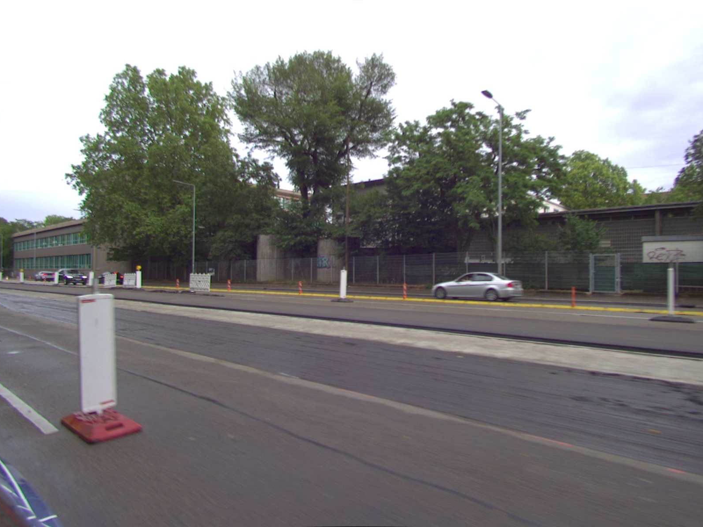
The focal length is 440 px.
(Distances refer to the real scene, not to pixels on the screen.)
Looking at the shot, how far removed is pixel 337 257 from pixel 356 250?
169cm

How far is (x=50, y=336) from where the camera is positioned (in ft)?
35.9

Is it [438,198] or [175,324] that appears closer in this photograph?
[175,324]

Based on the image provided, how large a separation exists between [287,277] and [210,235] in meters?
14.0

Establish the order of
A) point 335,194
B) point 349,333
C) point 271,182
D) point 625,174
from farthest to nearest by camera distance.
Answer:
point 625,174 > point 271,182 > point 335,194 > point 349,333

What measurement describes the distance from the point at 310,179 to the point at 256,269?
1064cm

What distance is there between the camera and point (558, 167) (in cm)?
2787

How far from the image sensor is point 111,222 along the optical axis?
171ft

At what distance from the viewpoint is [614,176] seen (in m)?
57.1

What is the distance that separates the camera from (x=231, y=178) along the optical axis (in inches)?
1877

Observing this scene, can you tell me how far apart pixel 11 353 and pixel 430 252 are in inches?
1010

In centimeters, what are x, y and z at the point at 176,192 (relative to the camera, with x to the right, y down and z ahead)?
(-2029, -805, 5140)

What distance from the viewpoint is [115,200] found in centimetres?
5197

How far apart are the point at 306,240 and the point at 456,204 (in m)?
15.0

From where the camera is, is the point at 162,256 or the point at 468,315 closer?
the point at 468,315

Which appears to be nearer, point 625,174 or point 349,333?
point 349,333

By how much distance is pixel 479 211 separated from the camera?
25.7 meters

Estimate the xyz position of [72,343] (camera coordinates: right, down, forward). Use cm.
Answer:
(-616, 172, 982)

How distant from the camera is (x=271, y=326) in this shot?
12038 millimetres

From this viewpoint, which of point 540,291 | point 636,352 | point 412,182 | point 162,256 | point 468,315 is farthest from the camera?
point 162,256

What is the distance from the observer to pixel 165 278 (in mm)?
56912

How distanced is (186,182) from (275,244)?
2142 cm

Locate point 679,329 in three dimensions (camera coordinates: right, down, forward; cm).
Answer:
(668, 130, 880)
